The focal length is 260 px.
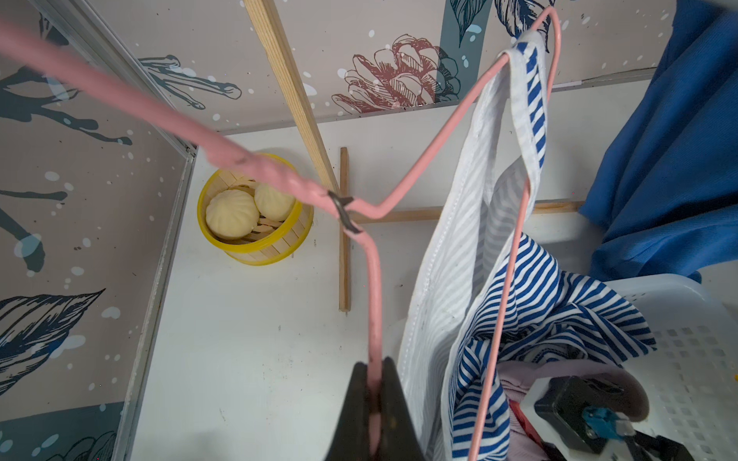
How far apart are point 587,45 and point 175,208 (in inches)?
34.94

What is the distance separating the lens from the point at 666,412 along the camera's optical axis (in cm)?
29.5

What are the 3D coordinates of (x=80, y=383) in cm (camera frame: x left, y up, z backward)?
(38.2, -18.9, -34.7)

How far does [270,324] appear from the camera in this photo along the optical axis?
15.20 inches

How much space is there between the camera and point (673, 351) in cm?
28.8

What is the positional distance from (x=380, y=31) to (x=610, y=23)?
1.454 ft

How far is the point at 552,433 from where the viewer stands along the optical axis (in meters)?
0.19

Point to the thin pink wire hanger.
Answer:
(372, 278)

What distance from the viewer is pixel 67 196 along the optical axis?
0.35 metres

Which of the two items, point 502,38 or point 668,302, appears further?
point 502,38

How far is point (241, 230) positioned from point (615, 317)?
0.47 meters

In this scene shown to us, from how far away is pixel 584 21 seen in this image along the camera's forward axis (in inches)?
19.22

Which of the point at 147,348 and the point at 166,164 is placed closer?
the point at 147,348

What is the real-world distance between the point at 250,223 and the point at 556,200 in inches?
19.56

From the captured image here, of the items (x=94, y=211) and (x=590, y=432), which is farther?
(x=94, y=211)

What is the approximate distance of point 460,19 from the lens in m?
0.46

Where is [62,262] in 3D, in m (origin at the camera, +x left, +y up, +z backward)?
(0.401, -0.039, -0.339)

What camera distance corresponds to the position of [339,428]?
0.07 metres
